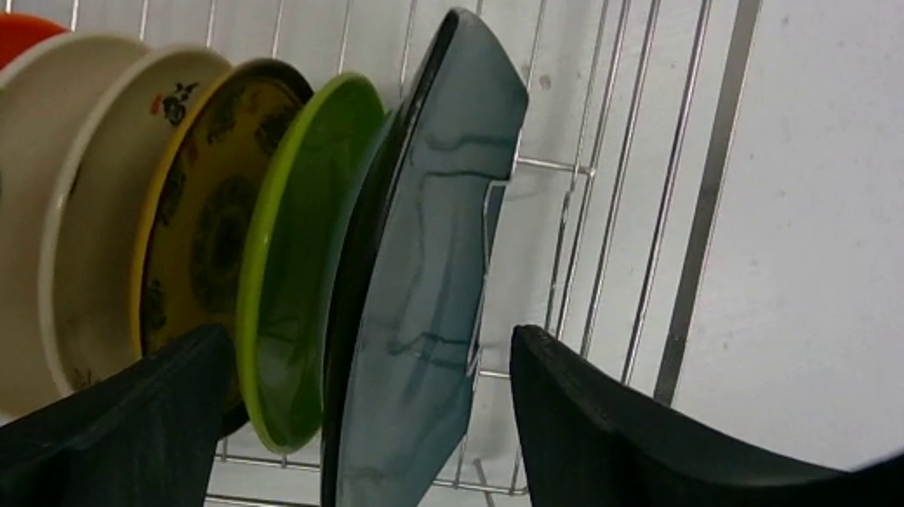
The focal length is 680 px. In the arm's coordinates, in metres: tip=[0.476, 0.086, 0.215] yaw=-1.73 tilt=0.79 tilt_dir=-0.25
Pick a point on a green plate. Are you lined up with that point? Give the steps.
Green plate: at (294, 275)
Spot straight below the gripper: (364, 329)
Offset right in the image ≈ -0.019 m
Offset up in the image ≈ 0.007 m
Image right, in the arm's axes = (cos(yaw), sin(yaw)) = (cos(-1.73), sin(-1.73)) = (-0.159, -0.987)
Image up, in the arm's axes = (-sin(yaw), cos(yaw)) = (0.987, -0.159)
Move = offset right · image right + offset up · image up = -0.019 · (-0.159, -0.987) + 0.007 · (0.987, -0.159) = (0.010, 0.018) m
Goal = tip + move = (0.476, 0.086) + (0.010, 0.018) = (0.486, 0.104) m
Length of the move = √(0.010² + 0.018²) = 0.021 m
Lined up (within 0.02 m)? 0.021 ≥ 0.02, so no
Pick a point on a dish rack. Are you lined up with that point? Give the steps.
Dish rack: at (711, 188)
Spot straight below the gripper: (364, 329)
Offset right in the image ≈ 0.192 m
Offset up in the image ≈ 0.037 m
Image right, in the arm's axes = (cos(yaw), sin(yaw)) = (cos(-1.73), sin(-1.73)) = (-0.159, -0.987)
Image up, in the arm's axes = (-sin(yaw), cos(yaw)) = (0.987, -0.159)
Move = offset right · image right + offset up · image up = 0.192 · (-0.159, -0.987) + 0.037 · (0.987, -0.159) = (0.006, -0.195) m
Goal = tip + move = (0.476, 0.086) + (0.006, -0.195) = (0.482, -0.109) m
Length of the move = √(0.006² + (-0.195)²) = 0.195 m
Lined up (within 0.02 m)? 0.195 ≥ 0.02, so no
